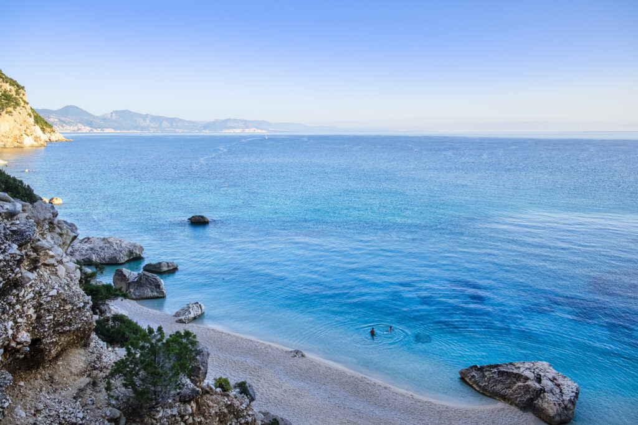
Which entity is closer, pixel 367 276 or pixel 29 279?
pixel 29 279

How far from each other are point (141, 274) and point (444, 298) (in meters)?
29.5

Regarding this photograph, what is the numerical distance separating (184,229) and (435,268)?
37.0 meters

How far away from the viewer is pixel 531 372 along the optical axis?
24688 millimetres

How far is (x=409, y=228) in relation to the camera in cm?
6169

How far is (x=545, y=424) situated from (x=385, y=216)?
47444 mm

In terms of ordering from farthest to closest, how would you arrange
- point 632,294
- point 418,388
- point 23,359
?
point 632,294 → point 418,388 → point 23,359

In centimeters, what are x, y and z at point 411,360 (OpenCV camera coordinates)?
(678, 1086, 2944)

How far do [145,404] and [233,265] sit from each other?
1325 inches

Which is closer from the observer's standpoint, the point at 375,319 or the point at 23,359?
the point at 23,359

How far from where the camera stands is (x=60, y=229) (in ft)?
76.8

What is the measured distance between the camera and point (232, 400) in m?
16.3

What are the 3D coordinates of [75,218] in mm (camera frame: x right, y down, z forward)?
(-38130, 877, 62812)

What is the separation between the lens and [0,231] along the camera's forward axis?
13.9 m

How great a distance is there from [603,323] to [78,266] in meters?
39.9

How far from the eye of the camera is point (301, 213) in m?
71.3

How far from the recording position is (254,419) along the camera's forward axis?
16422mm

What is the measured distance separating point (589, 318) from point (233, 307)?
3192 centimetres

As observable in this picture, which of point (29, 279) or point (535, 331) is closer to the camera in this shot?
point (29, 279)

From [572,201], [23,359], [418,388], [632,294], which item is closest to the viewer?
[23,359]

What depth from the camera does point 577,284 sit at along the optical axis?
4234 cm

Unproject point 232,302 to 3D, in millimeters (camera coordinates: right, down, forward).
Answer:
(-8301, 8628, 38375)

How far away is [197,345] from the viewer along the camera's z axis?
19203 mm
